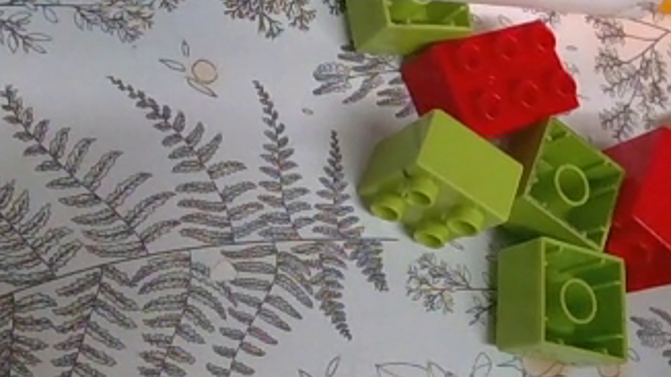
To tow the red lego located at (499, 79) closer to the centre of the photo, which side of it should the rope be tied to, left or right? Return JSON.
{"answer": "left"}
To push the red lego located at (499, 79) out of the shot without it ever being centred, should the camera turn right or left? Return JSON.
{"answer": "left"}
